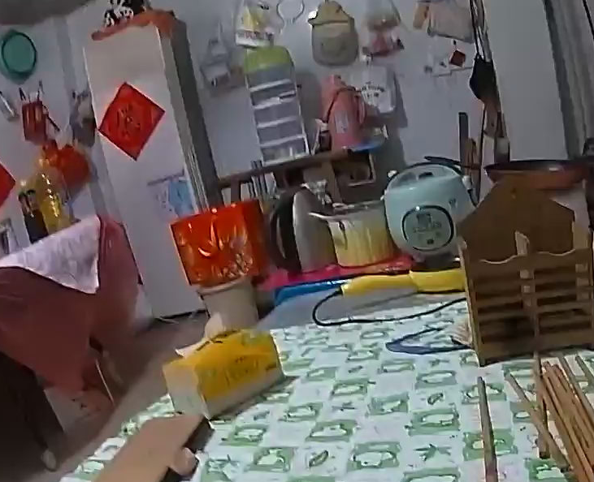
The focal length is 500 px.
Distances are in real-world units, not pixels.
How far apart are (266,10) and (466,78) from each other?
3.851 ft

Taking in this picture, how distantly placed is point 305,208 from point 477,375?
89.0 cm

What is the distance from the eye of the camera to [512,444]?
1.122 feet

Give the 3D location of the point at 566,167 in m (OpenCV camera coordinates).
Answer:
(0.593, -0.198, 1.019)

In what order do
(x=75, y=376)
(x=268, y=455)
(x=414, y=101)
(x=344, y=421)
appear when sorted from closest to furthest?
(x=268, y=455)
(x=344, y=421)
(x=75, y=376)
(x=414, y=101)

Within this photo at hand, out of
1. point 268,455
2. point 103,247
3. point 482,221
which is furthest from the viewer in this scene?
point 103,247

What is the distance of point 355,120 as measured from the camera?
2.382m

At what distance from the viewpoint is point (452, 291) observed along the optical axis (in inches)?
34.93

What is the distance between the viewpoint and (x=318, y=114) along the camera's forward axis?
258.1 centimetres

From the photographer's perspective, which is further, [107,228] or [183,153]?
[183,153]

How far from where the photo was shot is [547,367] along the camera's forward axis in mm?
459

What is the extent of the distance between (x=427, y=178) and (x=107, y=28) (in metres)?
2.273

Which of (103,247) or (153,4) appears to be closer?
(103,247)

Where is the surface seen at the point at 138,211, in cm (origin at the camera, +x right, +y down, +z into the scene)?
(-91.4, -20.8, 281.3)

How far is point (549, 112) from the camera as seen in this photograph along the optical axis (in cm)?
226.6

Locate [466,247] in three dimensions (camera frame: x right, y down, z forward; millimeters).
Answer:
(175, 3, 506)

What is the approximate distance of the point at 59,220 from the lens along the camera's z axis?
1.902 m

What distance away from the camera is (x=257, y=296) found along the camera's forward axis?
7.532 ft

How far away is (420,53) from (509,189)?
2.253 m

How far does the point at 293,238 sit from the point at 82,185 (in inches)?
89.03

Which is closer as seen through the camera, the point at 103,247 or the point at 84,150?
the point at 103,247

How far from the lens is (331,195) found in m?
2.370

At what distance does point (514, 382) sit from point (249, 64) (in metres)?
2.267
